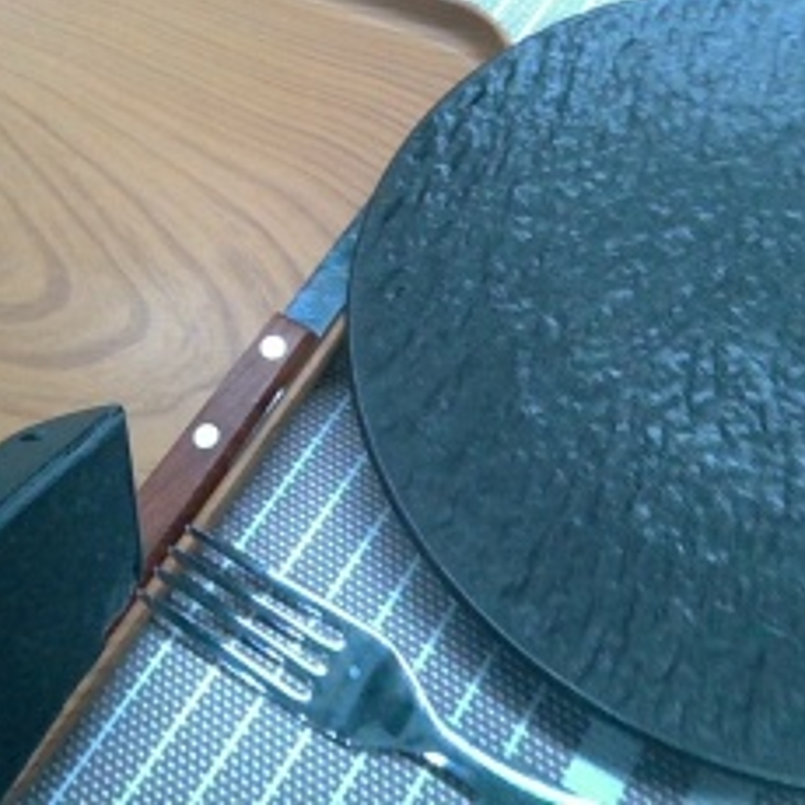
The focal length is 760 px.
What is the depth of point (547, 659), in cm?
14.7
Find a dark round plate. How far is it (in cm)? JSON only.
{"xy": [764, 218], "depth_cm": 20.0}
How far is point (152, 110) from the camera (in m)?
0.24
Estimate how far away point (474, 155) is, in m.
0.20
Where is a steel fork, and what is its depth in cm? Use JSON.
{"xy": [257, 624], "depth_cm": 17.3}
